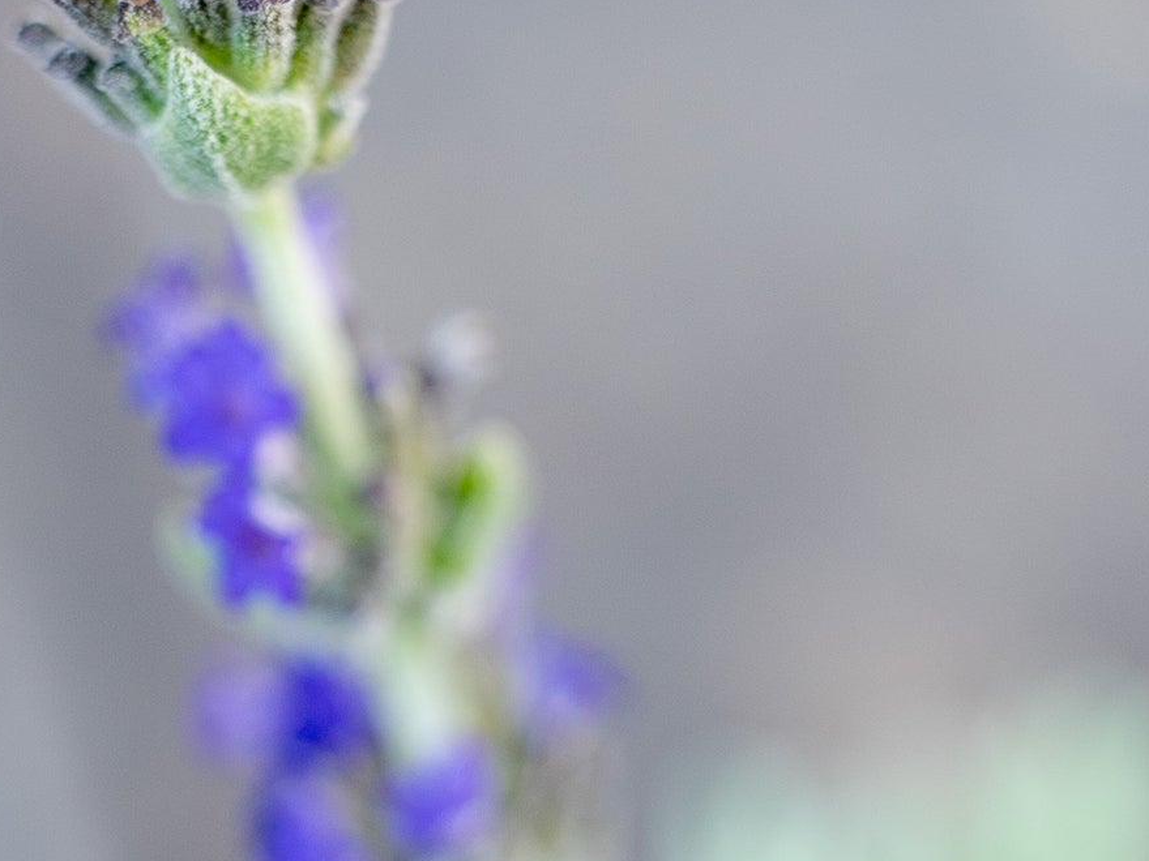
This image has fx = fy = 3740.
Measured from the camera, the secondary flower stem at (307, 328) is 20.3cm away.
